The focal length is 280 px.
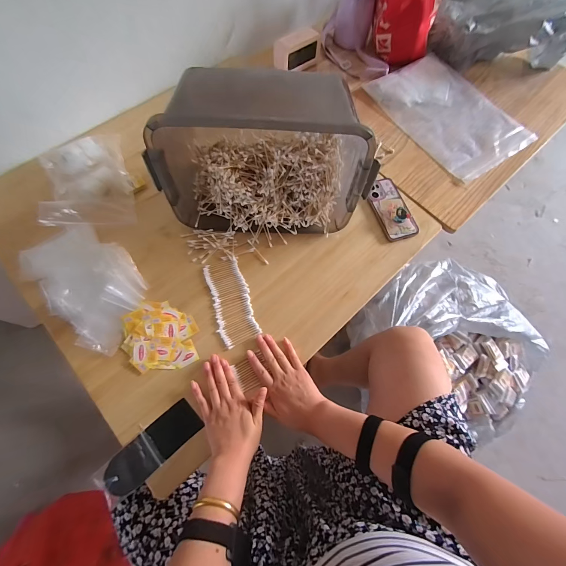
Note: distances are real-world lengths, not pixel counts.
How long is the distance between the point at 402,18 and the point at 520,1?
1.282ft

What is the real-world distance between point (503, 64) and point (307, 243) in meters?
1.031

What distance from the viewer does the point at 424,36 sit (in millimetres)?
820

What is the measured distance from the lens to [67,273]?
1.744 feet

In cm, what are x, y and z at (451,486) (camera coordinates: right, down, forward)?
(17.4, 21.0, 29.3)

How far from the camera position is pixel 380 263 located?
61.2 centimetres

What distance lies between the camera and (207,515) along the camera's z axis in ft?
1.186

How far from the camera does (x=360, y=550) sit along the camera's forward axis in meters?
0.364

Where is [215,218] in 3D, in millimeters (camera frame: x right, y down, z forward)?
(-149, -142, 621)

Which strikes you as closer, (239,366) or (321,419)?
(321,419)

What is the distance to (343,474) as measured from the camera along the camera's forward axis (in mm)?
476

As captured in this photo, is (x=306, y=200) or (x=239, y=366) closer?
(x=239, y=366)

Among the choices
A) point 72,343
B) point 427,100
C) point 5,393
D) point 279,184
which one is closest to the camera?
point 72,343

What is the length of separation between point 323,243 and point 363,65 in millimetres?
656

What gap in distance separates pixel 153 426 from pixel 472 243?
4.598 ft

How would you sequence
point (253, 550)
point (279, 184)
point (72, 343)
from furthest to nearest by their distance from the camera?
point (279, 184) → point (72, 343) → point (253, 550)

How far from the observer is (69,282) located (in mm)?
528

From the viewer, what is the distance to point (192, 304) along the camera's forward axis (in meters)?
0.566

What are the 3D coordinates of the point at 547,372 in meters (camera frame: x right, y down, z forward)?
(0.909, 0.309, 0.975)

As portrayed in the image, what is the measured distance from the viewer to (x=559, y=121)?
819 mm

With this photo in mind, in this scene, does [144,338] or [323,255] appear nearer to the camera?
[144,338]

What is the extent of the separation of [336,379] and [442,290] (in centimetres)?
51.0

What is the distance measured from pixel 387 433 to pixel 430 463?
0.065m
